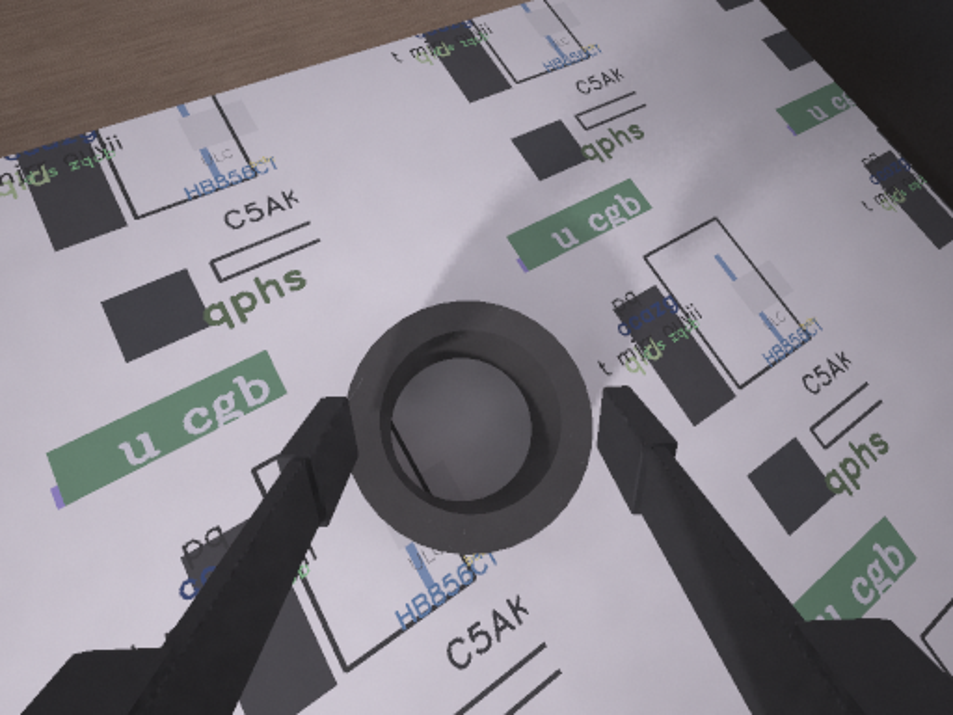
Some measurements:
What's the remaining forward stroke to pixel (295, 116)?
Approximately 17.2cm.
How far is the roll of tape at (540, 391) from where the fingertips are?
Approximately 6.0cm.
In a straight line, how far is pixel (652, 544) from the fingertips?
Approximately 13.8cm.
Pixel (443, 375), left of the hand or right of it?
Left.
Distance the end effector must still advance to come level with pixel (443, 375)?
Approximately 7.7cm.
